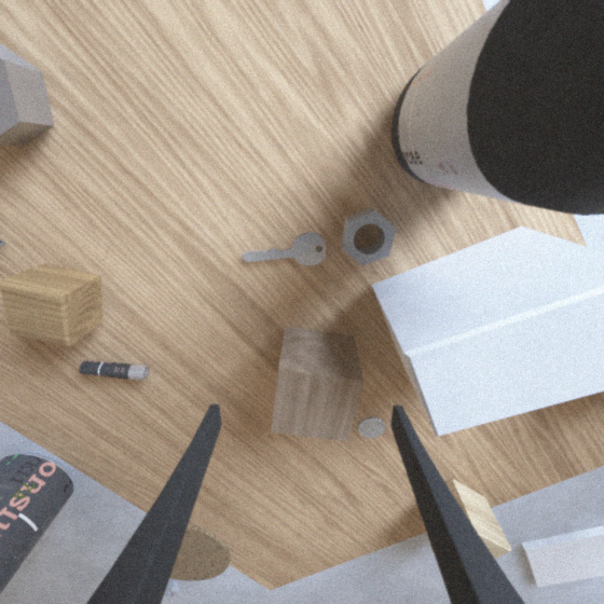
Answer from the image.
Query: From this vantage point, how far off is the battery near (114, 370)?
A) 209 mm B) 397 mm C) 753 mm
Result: A)
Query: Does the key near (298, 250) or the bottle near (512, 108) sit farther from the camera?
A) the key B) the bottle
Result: A)
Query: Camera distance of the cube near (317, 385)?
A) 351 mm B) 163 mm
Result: B)
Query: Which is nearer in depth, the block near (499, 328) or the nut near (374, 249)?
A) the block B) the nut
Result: A)
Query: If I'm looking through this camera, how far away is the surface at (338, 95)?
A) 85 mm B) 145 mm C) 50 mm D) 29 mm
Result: B)
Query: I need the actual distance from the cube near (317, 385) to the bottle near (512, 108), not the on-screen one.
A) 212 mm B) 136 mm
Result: B)
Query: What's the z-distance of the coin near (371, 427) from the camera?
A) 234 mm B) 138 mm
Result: A)
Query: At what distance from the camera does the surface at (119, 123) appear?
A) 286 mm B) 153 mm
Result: B)
